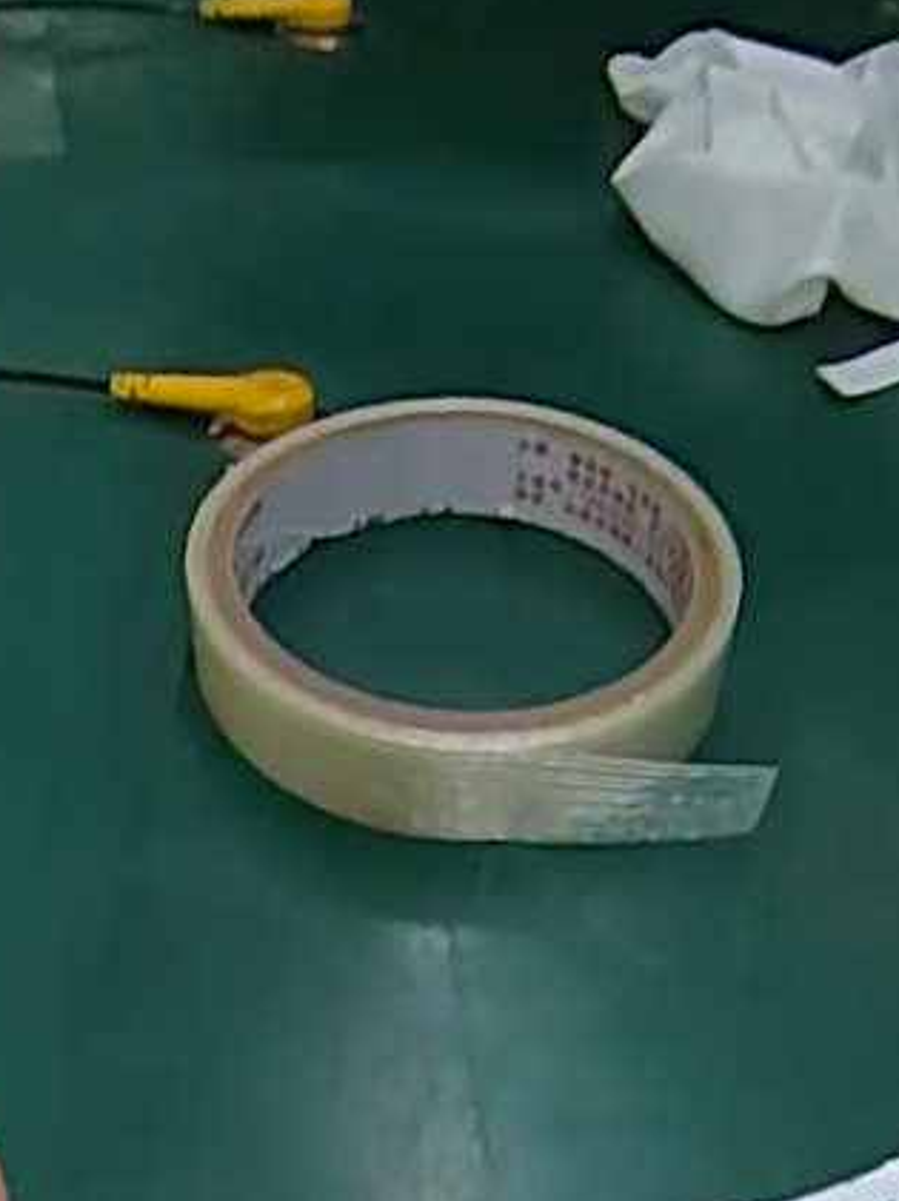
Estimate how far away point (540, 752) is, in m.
0.28
